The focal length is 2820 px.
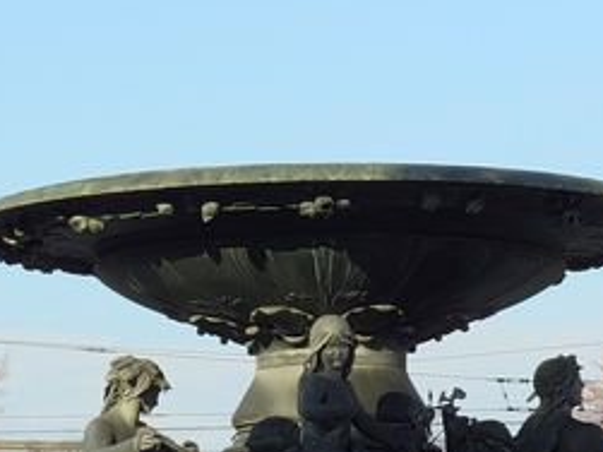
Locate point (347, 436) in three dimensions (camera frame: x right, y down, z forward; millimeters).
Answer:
(227, 1057, 14212)

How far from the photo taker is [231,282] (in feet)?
49.7

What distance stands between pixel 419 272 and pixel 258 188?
111 centimetres

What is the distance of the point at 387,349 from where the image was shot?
15.4m

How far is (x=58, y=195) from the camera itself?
586 inches

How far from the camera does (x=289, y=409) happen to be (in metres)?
15.2

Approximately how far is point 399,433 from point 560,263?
1.71 meters

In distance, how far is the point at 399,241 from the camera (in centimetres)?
1477

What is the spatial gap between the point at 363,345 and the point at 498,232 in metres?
1.00

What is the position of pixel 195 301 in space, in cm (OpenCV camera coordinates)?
(-57, 41, 1543)

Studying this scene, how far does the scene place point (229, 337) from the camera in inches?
624

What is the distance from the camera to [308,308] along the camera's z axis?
15117 millimetres

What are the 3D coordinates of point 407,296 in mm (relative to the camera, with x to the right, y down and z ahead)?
(564, 379, 15150)

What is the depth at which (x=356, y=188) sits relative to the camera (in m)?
14.4

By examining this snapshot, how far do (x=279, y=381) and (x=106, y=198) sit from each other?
1.44 metres

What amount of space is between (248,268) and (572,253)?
79.4 inches

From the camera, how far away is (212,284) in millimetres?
15224
